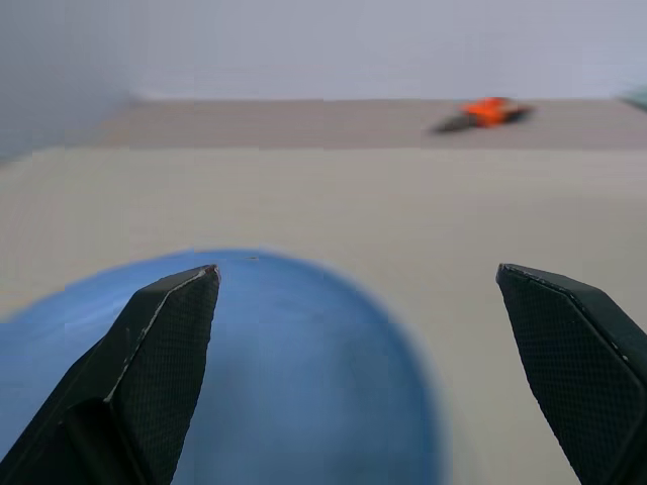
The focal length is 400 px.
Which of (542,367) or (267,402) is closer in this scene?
(542,367)

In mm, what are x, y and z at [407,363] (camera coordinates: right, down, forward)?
(34, 49, 166)

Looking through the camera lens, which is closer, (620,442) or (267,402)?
(620,442)

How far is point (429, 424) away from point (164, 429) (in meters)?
0.103

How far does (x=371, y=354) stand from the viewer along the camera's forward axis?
0.172 m

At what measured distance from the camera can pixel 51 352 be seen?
0.182 meters

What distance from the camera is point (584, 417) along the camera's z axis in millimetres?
69

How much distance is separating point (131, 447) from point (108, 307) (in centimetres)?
16.3

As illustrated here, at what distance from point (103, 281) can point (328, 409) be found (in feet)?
0.446

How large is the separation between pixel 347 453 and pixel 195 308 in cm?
8.5

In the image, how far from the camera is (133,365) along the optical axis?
0.205ft

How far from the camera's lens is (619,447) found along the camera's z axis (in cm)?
6.2

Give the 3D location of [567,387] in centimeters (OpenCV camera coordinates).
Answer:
(4.5, 2.7, 7.4)

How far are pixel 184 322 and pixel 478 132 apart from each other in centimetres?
47.2

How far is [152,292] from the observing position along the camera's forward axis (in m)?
0.077

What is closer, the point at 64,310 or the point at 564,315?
the point at 564,315

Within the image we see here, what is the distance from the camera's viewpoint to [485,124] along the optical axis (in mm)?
486

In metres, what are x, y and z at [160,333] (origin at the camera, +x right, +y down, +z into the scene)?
(-0.029, 0.016, 0.070)

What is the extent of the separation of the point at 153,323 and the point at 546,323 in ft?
0.249

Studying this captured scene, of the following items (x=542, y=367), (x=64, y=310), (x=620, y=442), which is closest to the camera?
(x=620, y=442)

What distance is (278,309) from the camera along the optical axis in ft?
0.651

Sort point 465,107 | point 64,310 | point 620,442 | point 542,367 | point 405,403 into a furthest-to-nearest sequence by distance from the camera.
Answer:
1. point 465,107
2. point 64,310
3. point 405,403
4. point 542,367
5. point 620,442

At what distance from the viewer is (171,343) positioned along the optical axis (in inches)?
2.89
